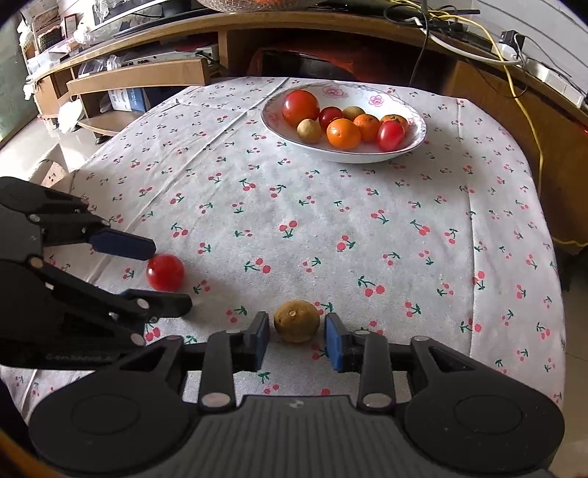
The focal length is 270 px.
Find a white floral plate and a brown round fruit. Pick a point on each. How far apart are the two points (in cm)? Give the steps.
White floral plate: pixel (419, 135), depth ≈ 24.7 cm
Brown round fruit: pixel (297, 321), depth ≈ 13.9 cm
Gap across the image ≈ 20.5 cm
Depth gap = 24.7 − 13.9 = 10.8 cm
Distance = √(gap across the image² + depth gap²) = √(20.5² + 10.8²) = 23.2 cm
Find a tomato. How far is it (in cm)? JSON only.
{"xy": [164, 272], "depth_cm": 17.1}
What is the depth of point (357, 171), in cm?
25.8
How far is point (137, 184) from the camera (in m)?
0.257
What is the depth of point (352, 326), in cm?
17.0
